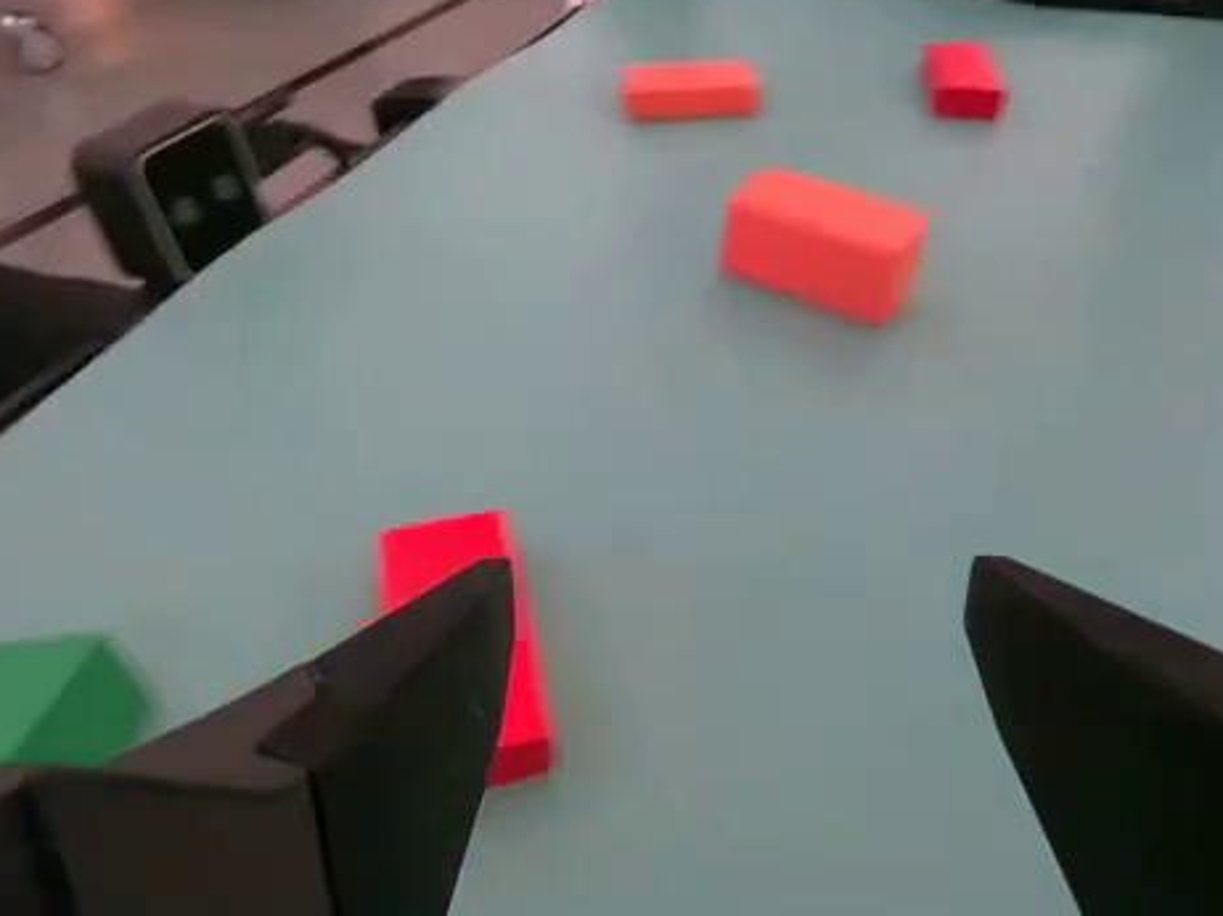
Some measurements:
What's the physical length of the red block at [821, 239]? 61 mm.
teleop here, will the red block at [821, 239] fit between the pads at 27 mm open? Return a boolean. False
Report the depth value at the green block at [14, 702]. 158 mm.
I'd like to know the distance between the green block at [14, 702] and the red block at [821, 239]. 230 mm.
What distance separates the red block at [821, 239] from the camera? 266 mm.
